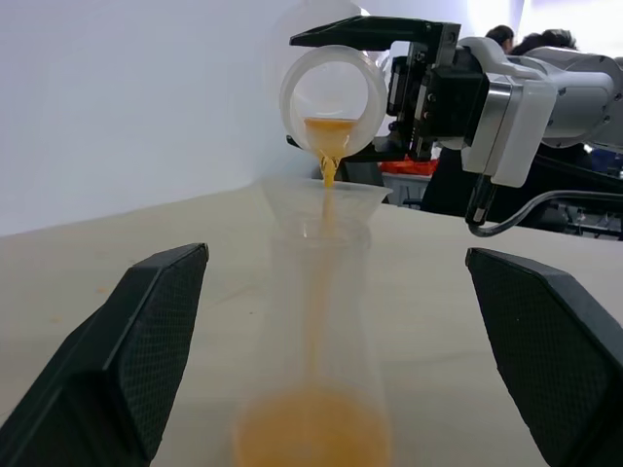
How far into the scene is point (125, 334), counting from the camera? I need it in metres. No need to be exact. Return JSON. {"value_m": 0.06}
Is the distance from the camera to point (568, 311) smaller than the distance from the camera to point (547, 120)? Return JSON. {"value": true}
Find the depth of point (363, 55). I need it in metres. No need to be exact. Return JSON. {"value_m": 0.20}
does the camera sit more than 0.049 metres from point (537, 272)
Return JSON. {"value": true}
What distance separates point (481, 272) from the camera? I need it in metres. No need to be exact. Return JSON. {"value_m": 0.10}
